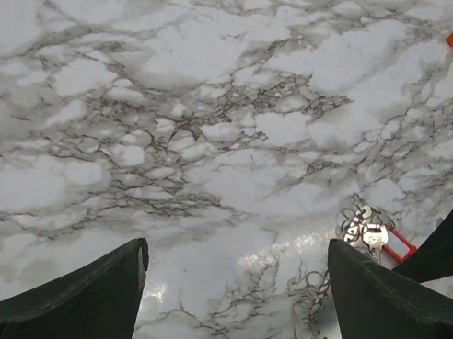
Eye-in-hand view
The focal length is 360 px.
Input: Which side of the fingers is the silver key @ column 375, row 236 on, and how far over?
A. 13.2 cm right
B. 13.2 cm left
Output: A.
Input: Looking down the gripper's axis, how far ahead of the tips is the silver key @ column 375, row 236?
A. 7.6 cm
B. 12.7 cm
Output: B.
